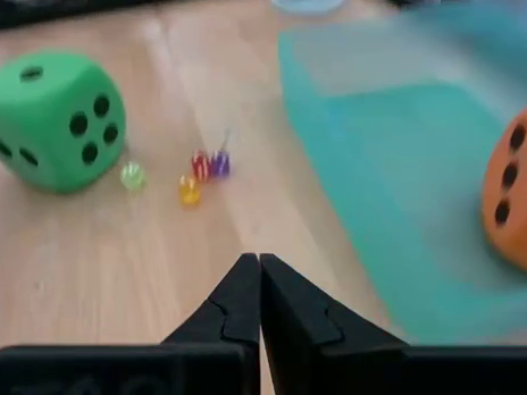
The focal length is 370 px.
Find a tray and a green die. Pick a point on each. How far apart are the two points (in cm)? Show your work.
Tray: at (401, 149), depth ≈ 29.6 cm
Green die: at (51, 118), depth ≈ 24.3 cm
Offset in the image plane ≈ 25.8 cm
Depth offset = 29.6 − 24.3 = 5.3 cm
Straight-line distance = √(offset in the image plane² + depth offset²) = √(25.8² + 5.3²) = 26.3 cm
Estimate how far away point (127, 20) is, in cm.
52.1
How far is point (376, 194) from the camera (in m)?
0.183
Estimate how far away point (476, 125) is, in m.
0.308
